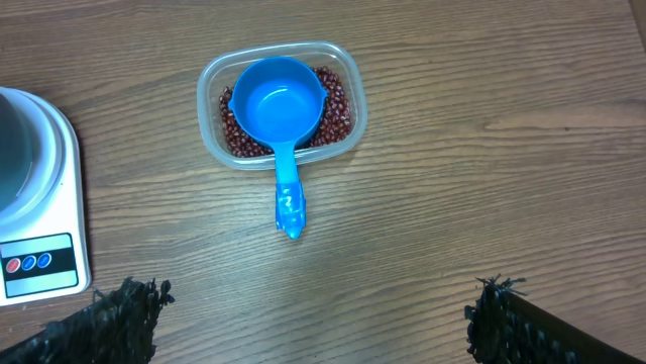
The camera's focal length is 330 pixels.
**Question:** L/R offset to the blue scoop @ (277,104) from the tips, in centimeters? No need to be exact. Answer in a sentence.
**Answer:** The TCP must translate sideways to align with the blue scoop @ (277,104), by 5 centimeters to the left.

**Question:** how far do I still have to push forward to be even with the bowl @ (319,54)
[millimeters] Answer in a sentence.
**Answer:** The forward offset of the bowl @ (319,54) from the gripper's fingertips along the gripper's axis is 287 millimeters.

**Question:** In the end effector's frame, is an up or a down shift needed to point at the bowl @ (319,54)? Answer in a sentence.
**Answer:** To aim directly at the bowl @ (319,54), the end effector must shift, in its own frame, up.

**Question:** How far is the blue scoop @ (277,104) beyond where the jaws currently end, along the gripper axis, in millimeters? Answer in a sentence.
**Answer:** Measured along the approach axis, the fingertips are short of the blue scoop @ (277,104) by 285 millimeters.

